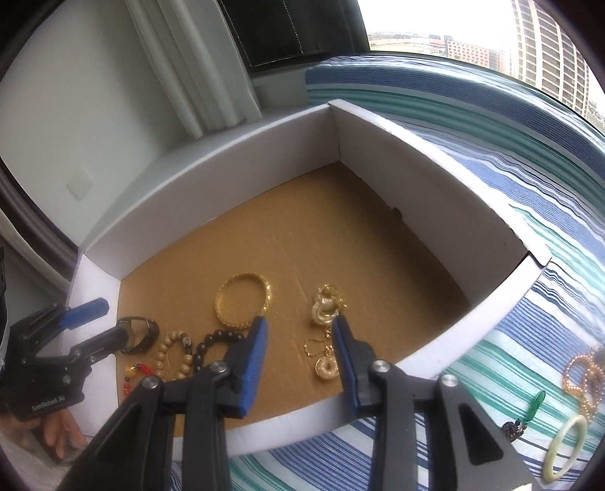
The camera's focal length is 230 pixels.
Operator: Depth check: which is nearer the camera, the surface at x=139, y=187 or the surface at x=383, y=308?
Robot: the surface at x=383, y=308
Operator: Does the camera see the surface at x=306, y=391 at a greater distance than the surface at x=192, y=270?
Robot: no
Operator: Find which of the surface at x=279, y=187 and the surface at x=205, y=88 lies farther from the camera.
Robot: the surface at x=205, y=88
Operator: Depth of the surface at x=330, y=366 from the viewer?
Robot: approximately 18.3 cm
